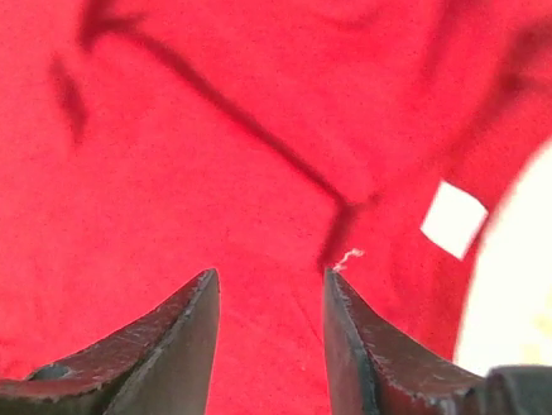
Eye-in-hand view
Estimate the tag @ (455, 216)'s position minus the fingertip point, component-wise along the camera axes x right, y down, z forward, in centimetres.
(8.7, -2.0, 9.0)
